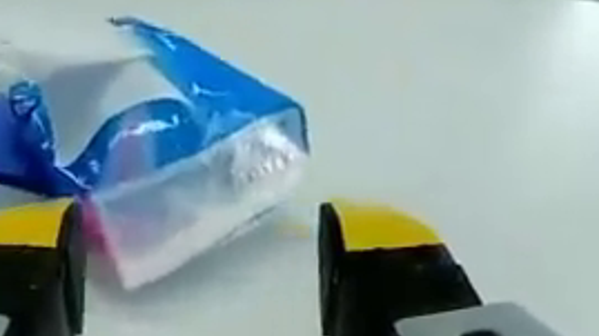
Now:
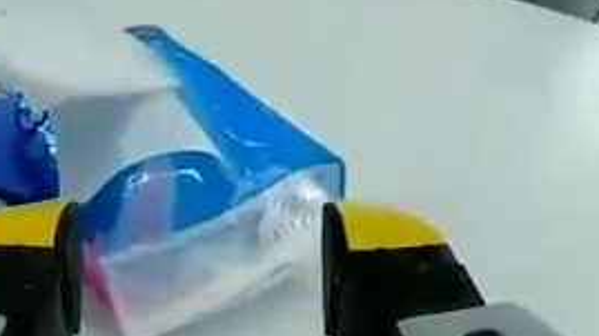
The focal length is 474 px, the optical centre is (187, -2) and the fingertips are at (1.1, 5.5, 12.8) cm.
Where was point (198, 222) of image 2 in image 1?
[175, 160]
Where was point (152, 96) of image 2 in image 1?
[126, 64]
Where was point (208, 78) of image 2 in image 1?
[180, 50]
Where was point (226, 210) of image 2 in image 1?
[198, 150]
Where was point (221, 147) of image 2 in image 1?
[189, 96]
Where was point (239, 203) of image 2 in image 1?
[210, 144]
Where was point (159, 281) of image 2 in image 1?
[149, 219]
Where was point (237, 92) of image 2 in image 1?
[206, 58]
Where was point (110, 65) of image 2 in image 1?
[86, 42]
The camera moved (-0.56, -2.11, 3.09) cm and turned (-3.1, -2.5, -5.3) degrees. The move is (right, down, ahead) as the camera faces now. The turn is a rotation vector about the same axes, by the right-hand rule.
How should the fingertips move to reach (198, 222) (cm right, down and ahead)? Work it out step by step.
In image 1: (175, 160)
Lens distortion: too large to triangulate
Depth: about 14.2 cm
Right of the camera: about 0.3 cm
Down from the camera: about 7.3 cm
Offset = (right, down, depth) - fingertips = (0.3, 7.3, 14.2) - (1.1, 5.5, 12.8) = (-0.8, 1.8, 1.4) cm
Between the fingers? maybe
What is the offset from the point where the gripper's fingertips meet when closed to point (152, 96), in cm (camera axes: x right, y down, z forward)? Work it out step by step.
In image 1: (126, 64)
Lens distortion: small
Without the rotation = (126, 64) rotated by (3.1, 2.5, 5.3) degrees = (143, 33)
Disparity in y = 33 - 96 = -63 px
Pixels from centre = 33 - (-2) = 35 px
Depth = (focal length * move down - pixels from centre * move ahead) / disparity = (474 * (-2.11) - 35 * 3.09) / (-63) = (-1000.14 - 108.15) / (-63) = -1108.29 / (-63) = 17.6 cm
Right of the camera = (x - centre x) * depth / focal length = (152 - 187) * 17.6 / 474 = -1.3 cm
Down from the camera = (y - centre y) * depth / focal length = (96 - (-2)) * 17.6 / 474 = 3.6 cm
Offset = (right, down, depth) - fingertips = (-1.3, 3.6, 17.6) - (1.1, 5.5, 12.8) = (-2.4, -1.9, 4.8) cm
Between the fingers? no
